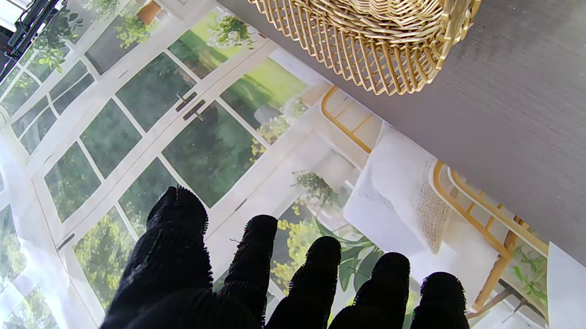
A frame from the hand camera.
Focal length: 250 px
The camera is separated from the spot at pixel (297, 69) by 62.2 cm.
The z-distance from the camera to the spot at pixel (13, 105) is 88.4 cm.
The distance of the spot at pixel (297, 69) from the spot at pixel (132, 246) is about 61.0 cm.
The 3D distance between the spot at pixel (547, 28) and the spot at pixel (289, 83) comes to 49.4 cm.
